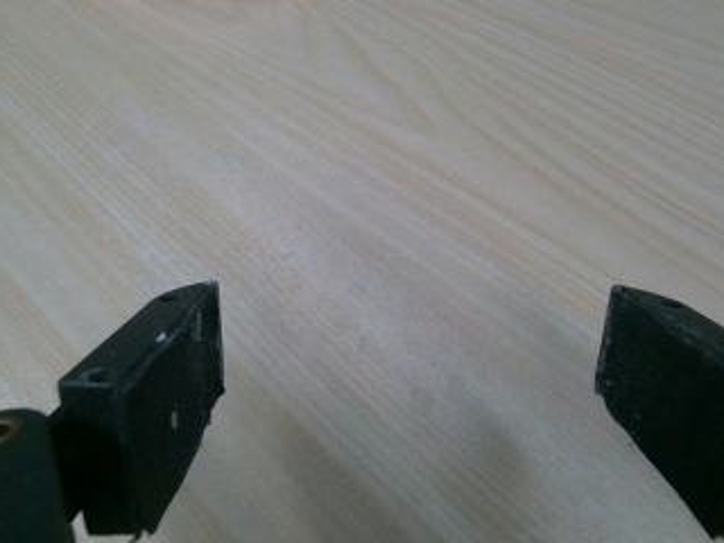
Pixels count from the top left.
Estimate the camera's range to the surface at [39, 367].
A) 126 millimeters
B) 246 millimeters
A) 126 millimeters
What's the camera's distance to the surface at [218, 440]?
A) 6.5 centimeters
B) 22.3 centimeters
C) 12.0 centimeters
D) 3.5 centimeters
C) 12.0 centimeters
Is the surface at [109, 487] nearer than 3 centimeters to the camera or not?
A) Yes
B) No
B) No
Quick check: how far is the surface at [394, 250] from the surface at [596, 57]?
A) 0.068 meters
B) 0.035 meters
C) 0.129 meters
C) 0.129 meters
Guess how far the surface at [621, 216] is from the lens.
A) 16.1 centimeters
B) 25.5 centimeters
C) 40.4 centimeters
A) 16.1 centimeters
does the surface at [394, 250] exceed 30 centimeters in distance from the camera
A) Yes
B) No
B) No
